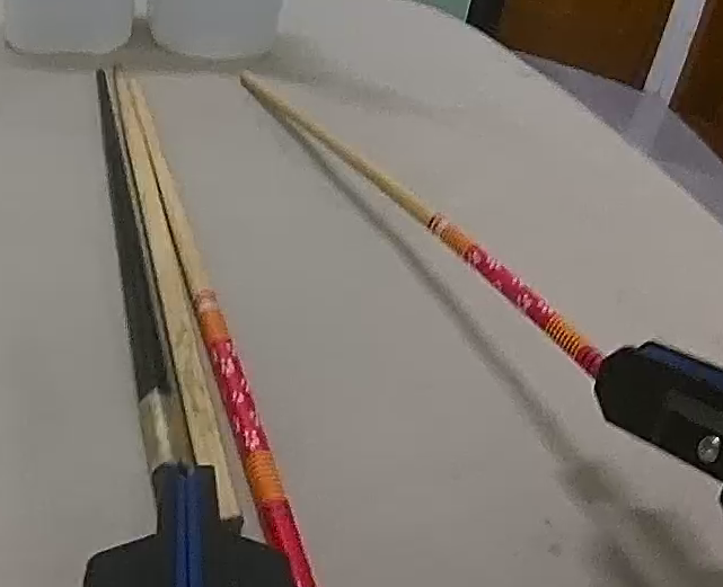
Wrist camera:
Is the red-handled chopstick near (x=240, y=398) more than 30 cm from where the picture was taken? Answer yes or no.
Answer: no
Depth check: is the surface at (x=368, y=151) in front of the plain bamboo chopstick near (x=167, y=242) from the camera's point of view? Answer yes or no.
Answer: no
At what distance from the camera does the surface at (x=109, y=127) appear?
Answer: ~24.9 cm
Okay, the surface at (x=535, y=410) versus the surface at (x=113, y=39): which one's closer to the camera?
Answer: the surface at (x=535, y=410)
Which lies at a shorter distance from the camera: the surface at (x=520, y=203) or the surface at (x=102, y=316)?
Answer: the surface at (x=102, y=316)
